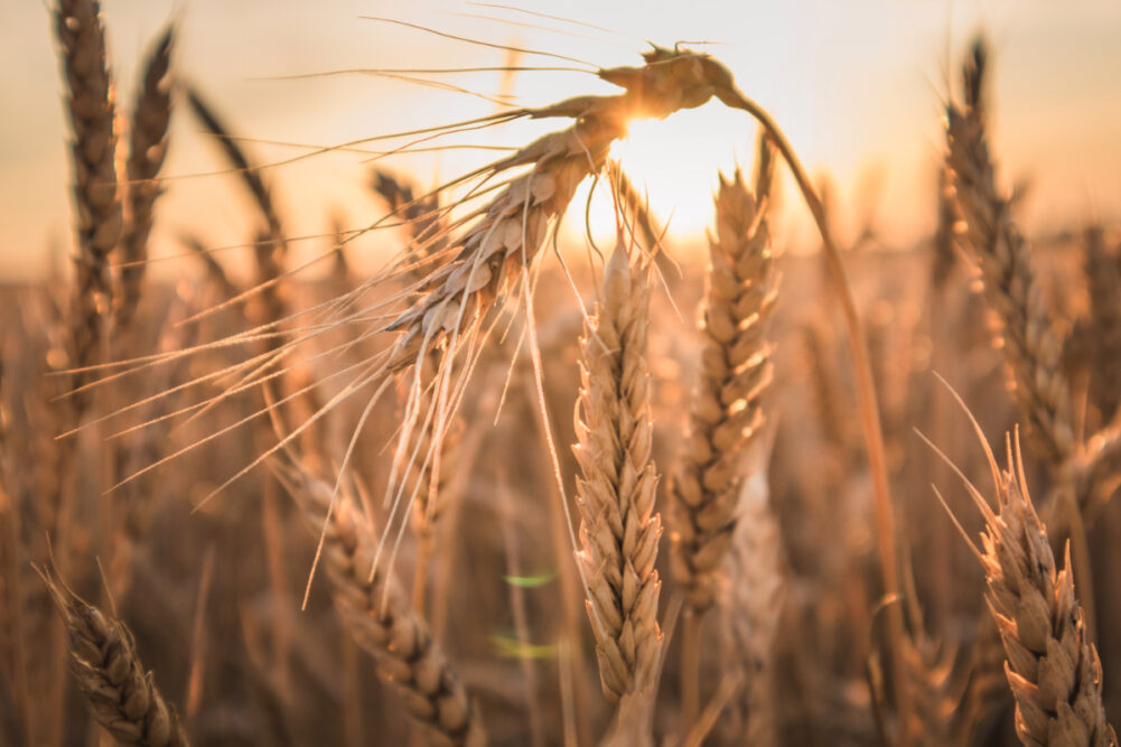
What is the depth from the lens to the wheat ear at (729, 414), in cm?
20.0
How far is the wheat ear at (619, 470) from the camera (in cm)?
17.1
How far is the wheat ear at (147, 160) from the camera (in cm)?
24.7
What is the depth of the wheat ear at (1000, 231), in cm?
23.1
